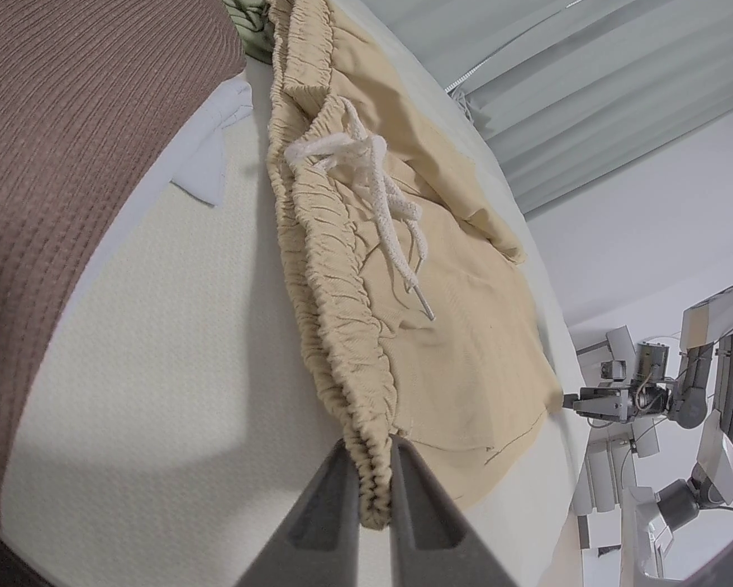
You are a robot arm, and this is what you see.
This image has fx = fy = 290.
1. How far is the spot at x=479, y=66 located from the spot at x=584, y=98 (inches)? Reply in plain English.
Around 26.2 inches, point to point.
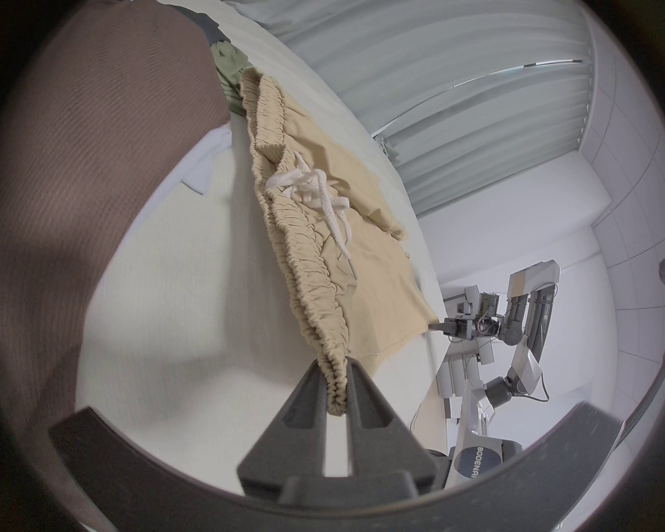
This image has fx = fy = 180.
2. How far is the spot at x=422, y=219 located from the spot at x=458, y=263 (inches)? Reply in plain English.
Around 27.7 inches, point to point.
